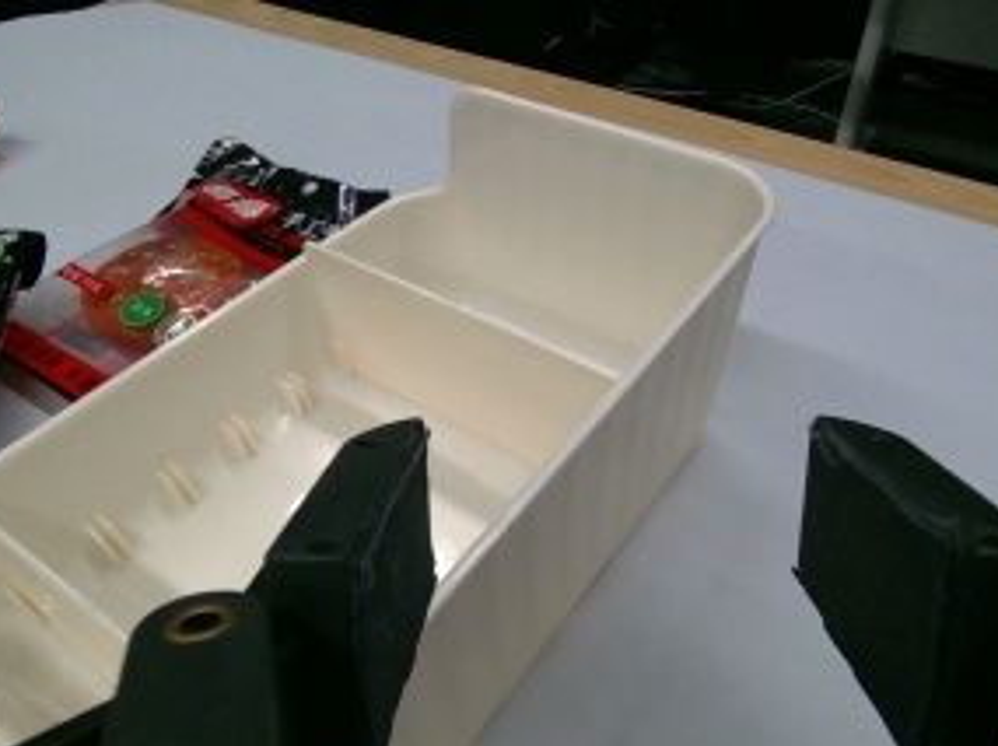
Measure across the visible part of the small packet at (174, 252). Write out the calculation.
Actual size ≈ 15.2 cm
Edges: (13, 358), (300, 170)
Size in the image = √((300 - 13)² + (358 - 170)²) = 343 px
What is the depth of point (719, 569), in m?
0.234
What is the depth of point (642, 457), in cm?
20.0
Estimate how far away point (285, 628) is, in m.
0.071
